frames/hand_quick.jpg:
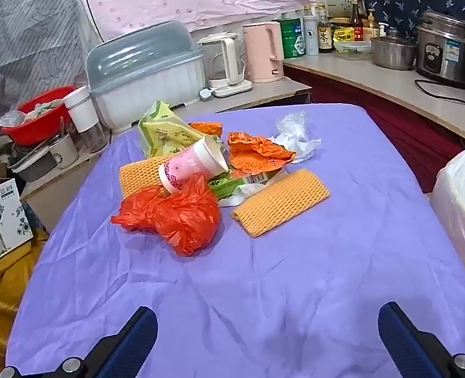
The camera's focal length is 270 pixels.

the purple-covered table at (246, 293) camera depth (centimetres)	28.5
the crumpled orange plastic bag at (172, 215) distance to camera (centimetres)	32.3
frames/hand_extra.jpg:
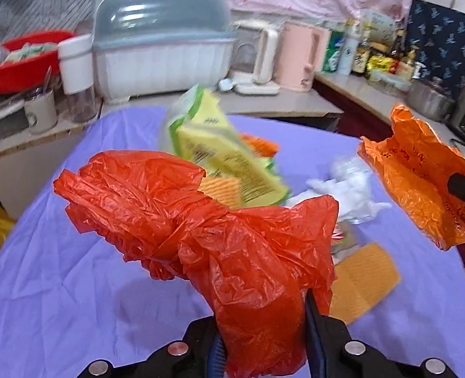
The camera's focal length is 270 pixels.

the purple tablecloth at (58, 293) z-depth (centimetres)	22.9
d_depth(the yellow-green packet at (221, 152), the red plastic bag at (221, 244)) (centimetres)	15.3
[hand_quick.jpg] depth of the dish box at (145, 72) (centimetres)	76.8
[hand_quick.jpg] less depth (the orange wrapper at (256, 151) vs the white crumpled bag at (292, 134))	orange wrapper
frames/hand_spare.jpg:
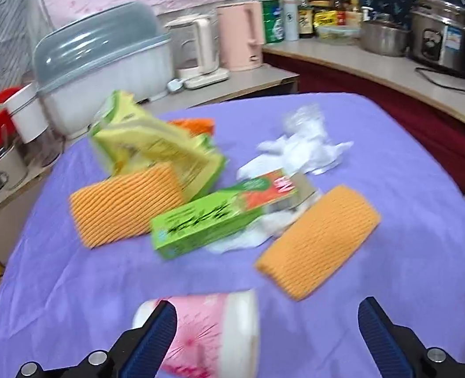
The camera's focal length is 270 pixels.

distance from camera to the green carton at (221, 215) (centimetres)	25.4
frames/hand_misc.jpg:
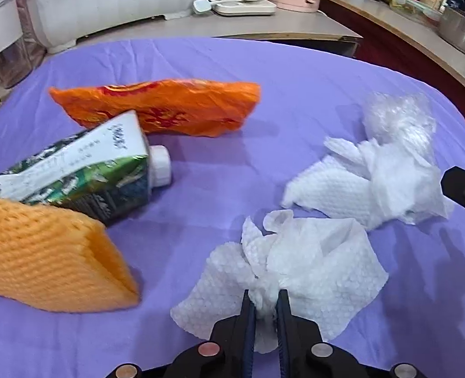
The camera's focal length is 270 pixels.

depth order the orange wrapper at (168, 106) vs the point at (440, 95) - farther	point at (440, 95)
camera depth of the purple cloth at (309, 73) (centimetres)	29.2
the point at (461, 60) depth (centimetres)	42.9
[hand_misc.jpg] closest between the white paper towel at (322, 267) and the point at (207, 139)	white paper towel at (322, 267)
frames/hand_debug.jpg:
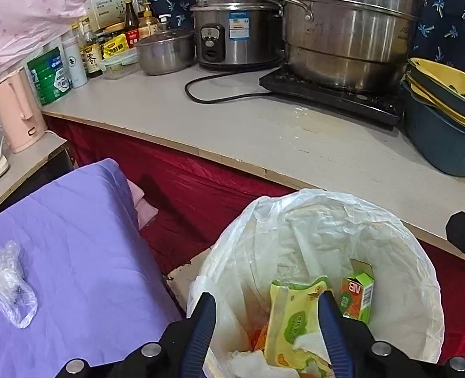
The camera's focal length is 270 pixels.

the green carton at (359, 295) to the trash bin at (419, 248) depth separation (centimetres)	5.5
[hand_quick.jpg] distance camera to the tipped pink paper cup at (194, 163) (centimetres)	35.6
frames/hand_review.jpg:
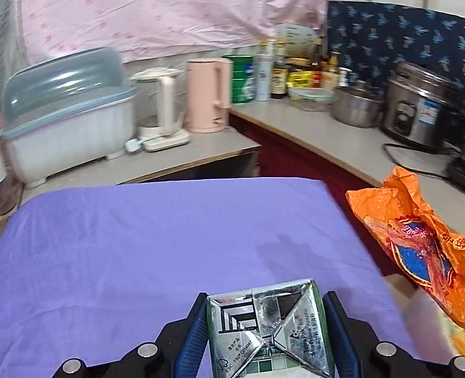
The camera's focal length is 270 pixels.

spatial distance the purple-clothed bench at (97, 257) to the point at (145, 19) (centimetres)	77.0
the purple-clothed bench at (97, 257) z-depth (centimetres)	36.4
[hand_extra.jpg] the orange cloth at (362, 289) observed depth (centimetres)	24.7
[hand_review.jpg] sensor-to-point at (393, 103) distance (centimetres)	71.2
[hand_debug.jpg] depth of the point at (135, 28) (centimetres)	88.9
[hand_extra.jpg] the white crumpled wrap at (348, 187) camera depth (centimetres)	35.8
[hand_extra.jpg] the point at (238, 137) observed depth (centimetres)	26.7
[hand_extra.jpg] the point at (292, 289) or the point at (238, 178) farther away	point at (238, 178)
